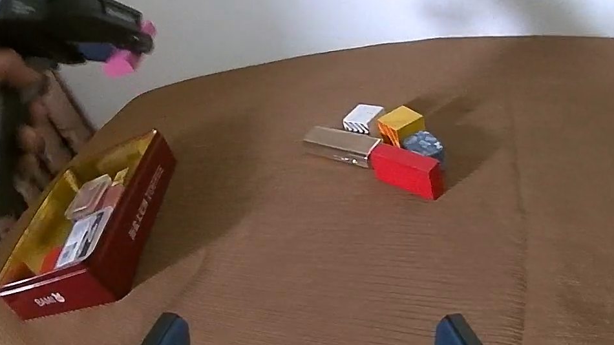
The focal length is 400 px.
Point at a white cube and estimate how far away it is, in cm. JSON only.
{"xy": [362, 121], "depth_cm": 37.5}
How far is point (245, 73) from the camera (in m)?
0.665
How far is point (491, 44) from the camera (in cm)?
47.7
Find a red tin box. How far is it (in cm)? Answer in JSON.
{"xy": [99, 276], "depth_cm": 31.7}
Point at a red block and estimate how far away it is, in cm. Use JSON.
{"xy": [419, 174], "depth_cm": 30.7}
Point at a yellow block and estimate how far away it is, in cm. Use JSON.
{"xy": [401, 121], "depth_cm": 35.2}
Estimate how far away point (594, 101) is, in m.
0.334
